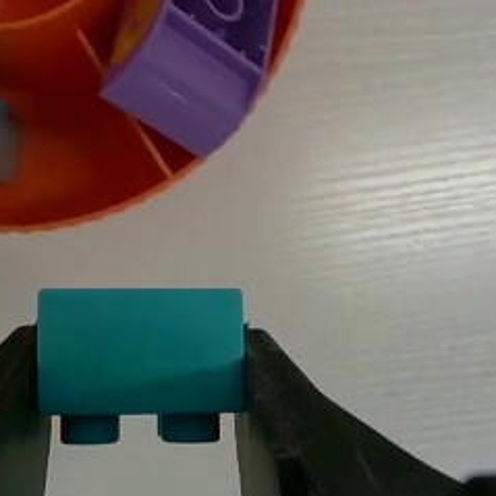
[request] Which one would be bigger if you held them side by side, the small teal plastic brick at (x=121, y=353) or the purple brick at (x=189, y=63)?
[reply] purple brick
[request] Which way in the image, up or down, should the robot move the small teal plastic brick at (x=121, y=353) to put it at the purple brick at (x=189, y=63)?
[reply] up
[request] To be centred horizontally in the shot, must the small teal plastic brick at (x=121, y=353) move to the right or to the left?
[reply] right
